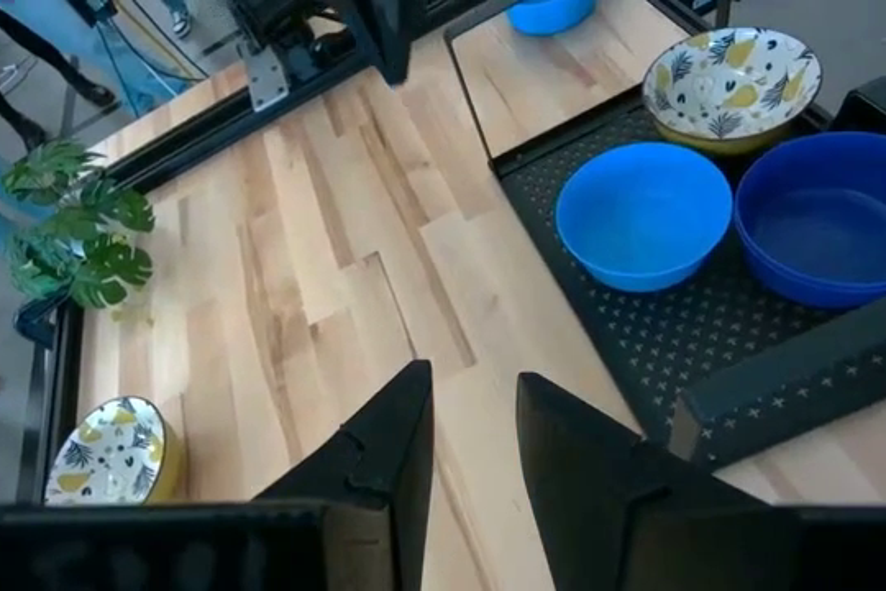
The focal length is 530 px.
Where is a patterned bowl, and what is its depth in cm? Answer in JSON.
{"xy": [734, 81], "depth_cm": 43.7}
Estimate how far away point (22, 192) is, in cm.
57.7
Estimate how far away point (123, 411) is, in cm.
46.9
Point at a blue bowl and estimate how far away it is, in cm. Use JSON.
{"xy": [645, 199], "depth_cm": 42.4}
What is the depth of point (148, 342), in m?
0.564
